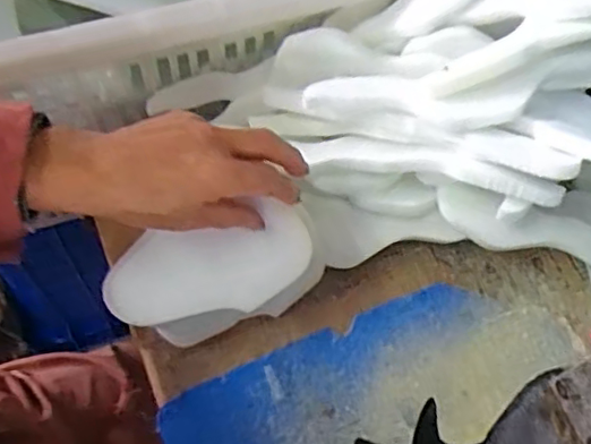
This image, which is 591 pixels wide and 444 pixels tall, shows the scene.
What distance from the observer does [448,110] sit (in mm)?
499

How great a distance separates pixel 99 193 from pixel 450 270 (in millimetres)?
310

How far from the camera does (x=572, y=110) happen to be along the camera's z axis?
1.811 ft

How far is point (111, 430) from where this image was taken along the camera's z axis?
58.6 cm

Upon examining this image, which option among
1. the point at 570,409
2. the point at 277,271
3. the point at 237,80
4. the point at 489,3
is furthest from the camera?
the point at 237,80

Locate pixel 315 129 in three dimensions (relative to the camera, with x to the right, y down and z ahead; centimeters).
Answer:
(1.7, -7.7, 55.4)

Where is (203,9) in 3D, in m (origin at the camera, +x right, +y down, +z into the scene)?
(-0.074, -0.170, 0.526)

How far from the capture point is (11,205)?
0.385 metres

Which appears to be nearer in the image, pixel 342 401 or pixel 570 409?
pixel 570 409

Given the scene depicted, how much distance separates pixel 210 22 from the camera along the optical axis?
53.0 cm

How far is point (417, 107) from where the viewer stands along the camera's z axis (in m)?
0.507

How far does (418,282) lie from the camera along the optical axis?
1.859 ft

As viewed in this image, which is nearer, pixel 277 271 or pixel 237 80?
pixel 277 271

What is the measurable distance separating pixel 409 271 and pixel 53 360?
35.4cm

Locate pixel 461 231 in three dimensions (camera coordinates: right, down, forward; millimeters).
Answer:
(134, 8, 538)

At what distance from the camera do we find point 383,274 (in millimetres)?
566

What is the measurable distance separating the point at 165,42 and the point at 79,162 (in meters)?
0.172

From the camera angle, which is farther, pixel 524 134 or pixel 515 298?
pixel 515 298

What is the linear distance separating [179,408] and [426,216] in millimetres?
249

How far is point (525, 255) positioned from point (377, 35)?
0.230 m

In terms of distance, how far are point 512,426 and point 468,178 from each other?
0.678 ft

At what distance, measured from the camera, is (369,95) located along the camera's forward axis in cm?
51.6

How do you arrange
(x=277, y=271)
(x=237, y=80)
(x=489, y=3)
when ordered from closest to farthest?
1. (x=277, y=271)
2. (x=489, y=3)
3. (x=237, y=80)
